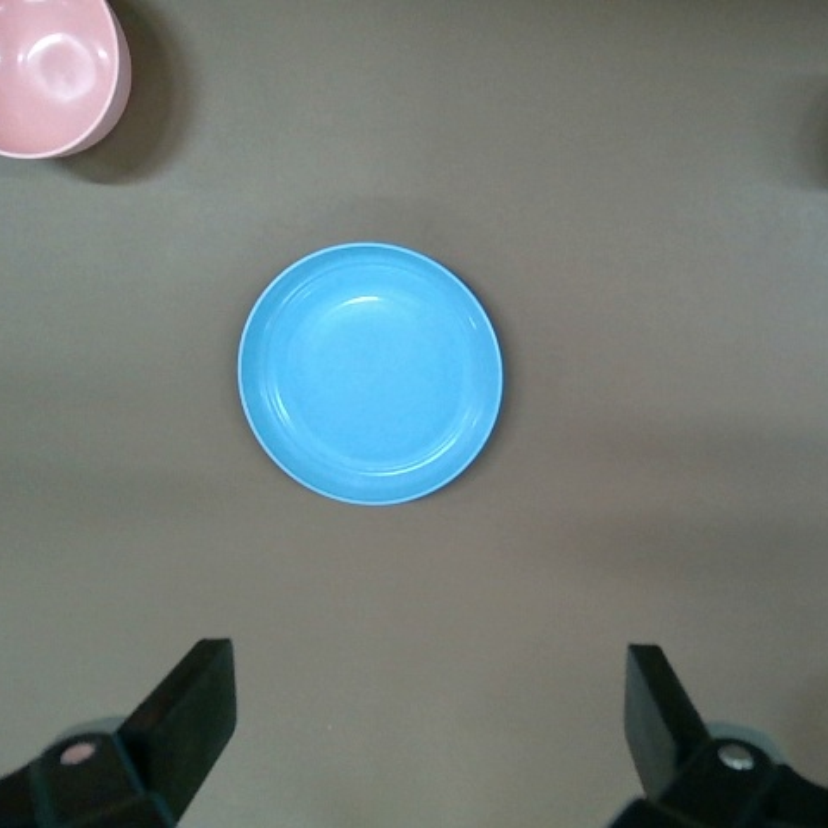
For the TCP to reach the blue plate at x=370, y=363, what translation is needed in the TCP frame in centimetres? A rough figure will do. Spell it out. left: seven centimetres / up: six centimetres / forward: thirty-six centimetres
